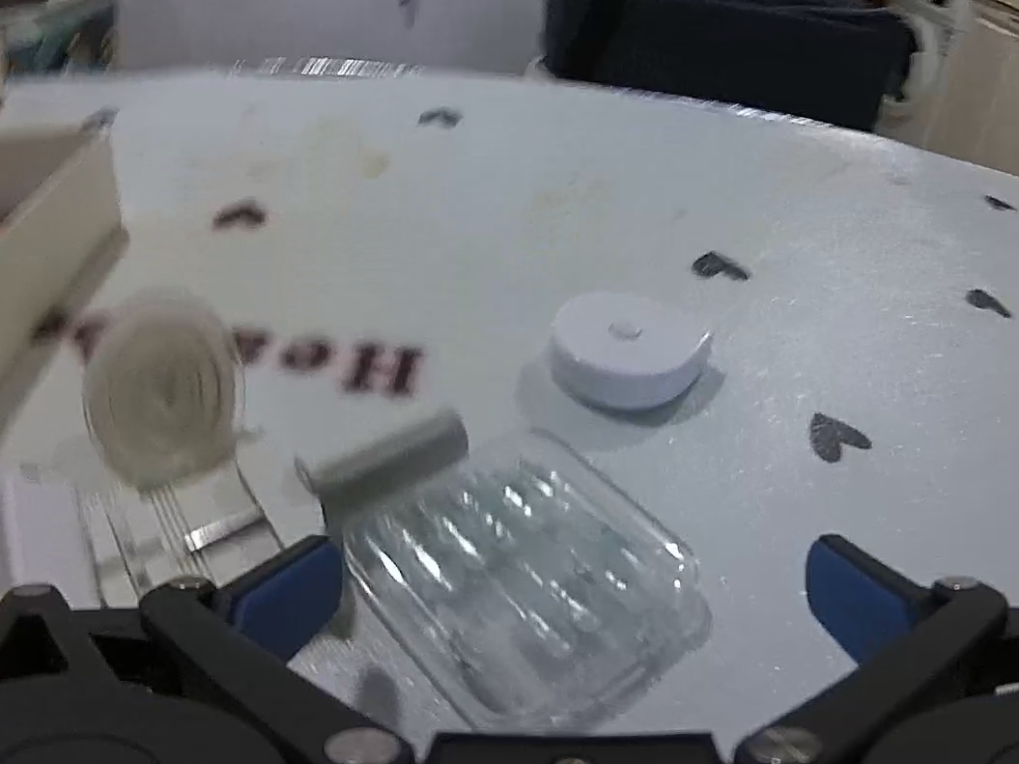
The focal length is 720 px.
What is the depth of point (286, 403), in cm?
22.6
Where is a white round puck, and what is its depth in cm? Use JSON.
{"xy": [628, 351], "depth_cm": 24.6}
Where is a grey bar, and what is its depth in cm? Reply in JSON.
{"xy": [391, 462], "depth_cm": 18.5}
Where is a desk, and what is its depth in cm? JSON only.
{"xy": [903, 312], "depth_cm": 32.6}
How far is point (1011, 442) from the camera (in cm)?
25.6
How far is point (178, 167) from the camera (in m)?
0.358
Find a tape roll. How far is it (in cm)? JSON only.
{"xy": [164, 394], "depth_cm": 18.5}
